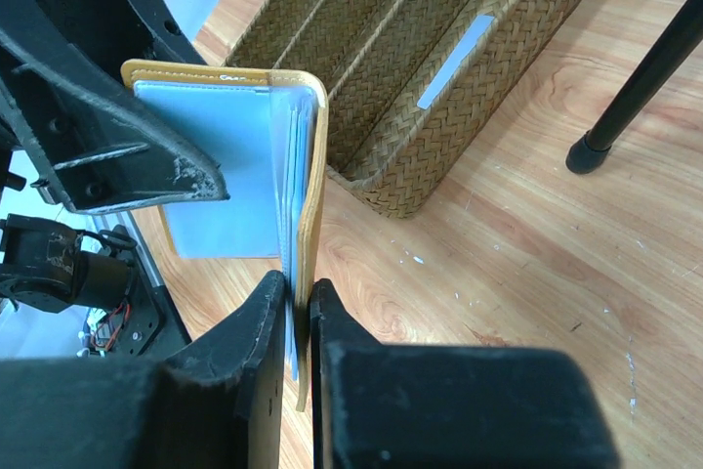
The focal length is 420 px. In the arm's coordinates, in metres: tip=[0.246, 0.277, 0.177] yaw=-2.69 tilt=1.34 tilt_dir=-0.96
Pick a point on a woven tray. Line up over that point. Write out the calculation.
Woven tray: at (417, 141)
Spot straight below the gripper: (454, 341)
Error right in the picture ≈ 0.011 m (as if seen from straight overhead; perspective puts the point's pixel left of the landing spot)
Error up in the picture ≈ 0.117 m
Picture right, in the arm's axes = (cos(yaw), sin(yaw)) = (cos(-2.69), sin(-2.69)) = (-0.900, -0.436)
Picture up, in the arm's axes = (-sin(yaw), cos(yaw)) = (0.436, -0.900)
Move = error right × picture right + error up × picture up = 0.011 × (-0.900, -0.436) + 0.117 × (0.436, -0.900) = (0.041, -0.110) m
Target = tip + move = (0.246, 0.277) + (0.041, -0.110) = (0.287, 0.167) m
Distance to move = √(0.041² + (-0.110)²) = 0.117 m
Lined up already (within 0.02 m)? 0.117 ≥ 0.02, so no
